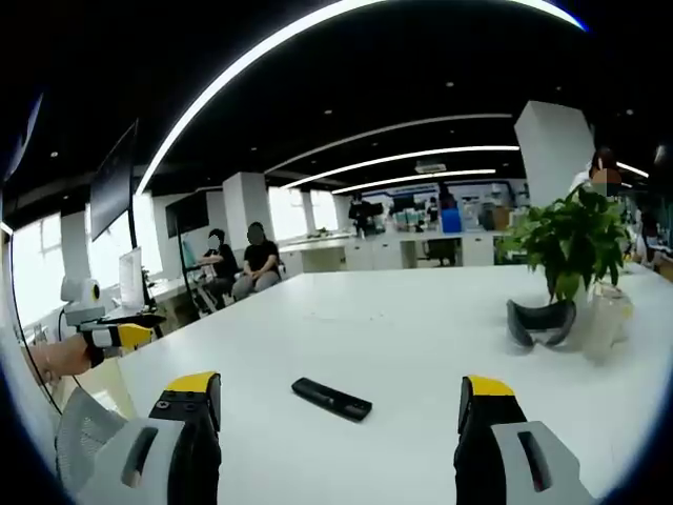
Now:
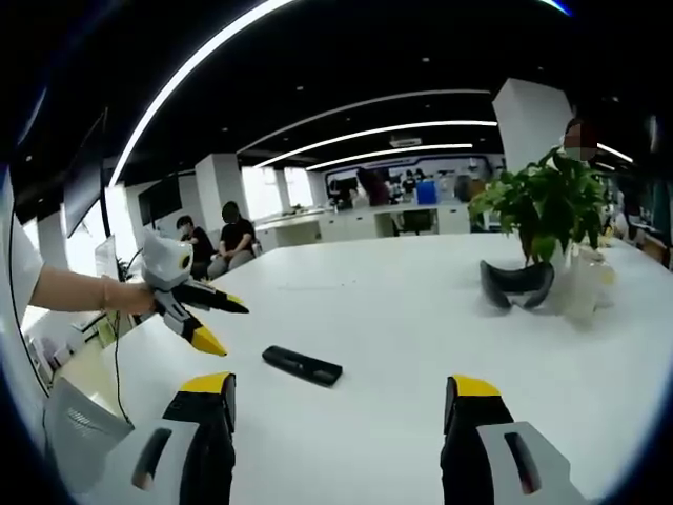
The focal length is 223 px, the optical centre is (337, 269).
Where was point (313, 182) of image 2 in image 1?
[339, 206]
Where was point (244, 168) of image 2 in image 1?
[271, 189]
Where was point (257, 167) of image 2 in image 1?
[284, 188]
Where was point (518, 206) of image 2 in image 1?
[545, 244]
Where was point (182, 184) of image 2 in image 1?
[210, 200]
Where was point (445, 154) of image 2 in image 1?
[469, 180]
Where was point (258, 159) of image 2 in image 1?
[285, 180]
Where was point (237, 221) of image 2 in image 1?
[261, 242]
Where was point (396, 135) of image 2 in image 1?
[422, 160]
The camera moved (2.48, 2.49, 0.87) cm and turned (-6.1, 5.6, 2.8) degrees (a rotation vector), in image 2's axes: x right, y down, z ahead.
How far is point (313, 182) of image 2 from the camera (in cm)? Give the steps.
Match in image 1: (339, 206)
Lens distortion: small
With the camera's turn undone = (339, 206) rotated by (6.1, -5.6, -2.8) degrees = (313, 180)
Parallax in y = 180 - 182 = -2 px, too small to triangulate
Depth: about 513.7 cm
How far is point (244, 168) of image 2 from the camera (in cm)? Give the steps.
Match in image 1: (271, 189)
Lens distortion: too large to triangulate
Depth: about 422.7 cm
